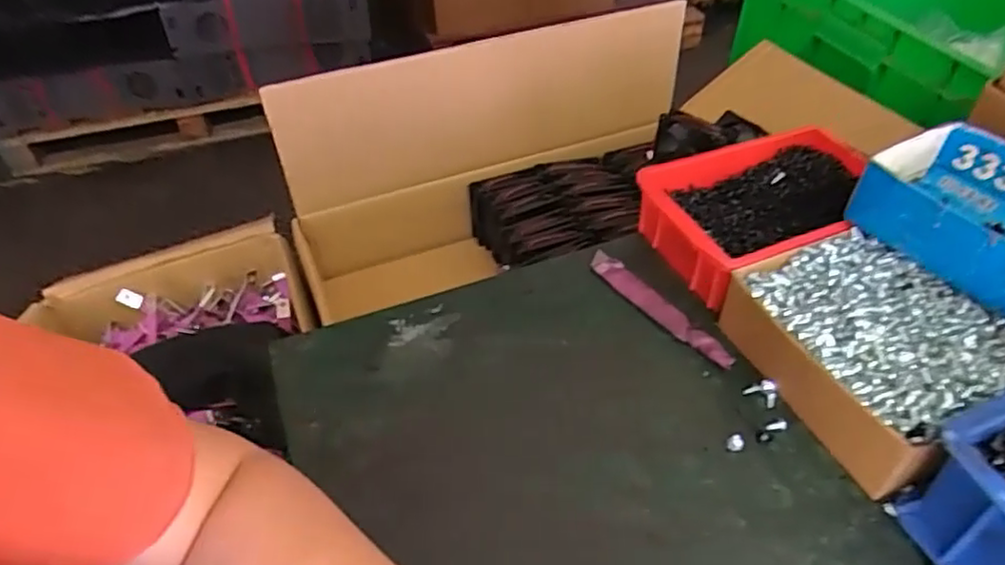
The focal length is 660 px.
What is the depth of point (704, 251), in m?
0.52
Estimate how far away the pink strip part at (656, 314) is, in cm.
51.3
